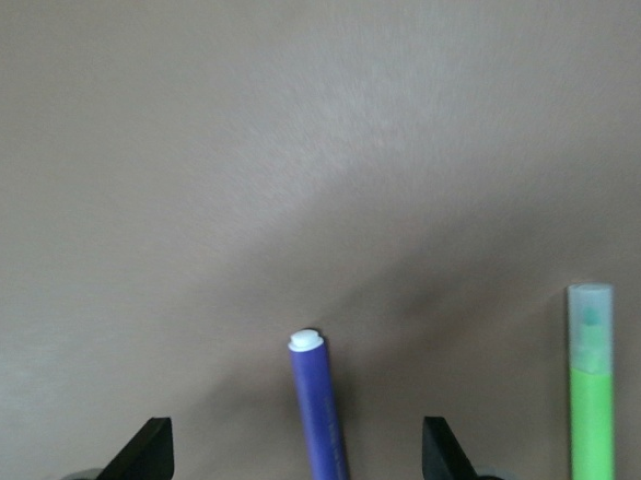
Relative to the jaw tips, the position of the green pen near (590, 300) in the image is higher.
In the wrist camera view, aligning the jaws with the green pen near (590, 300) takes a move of 12.0 cm to the right and 4.7 cm up.
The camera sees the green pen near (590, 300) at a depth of 17.5 cm.
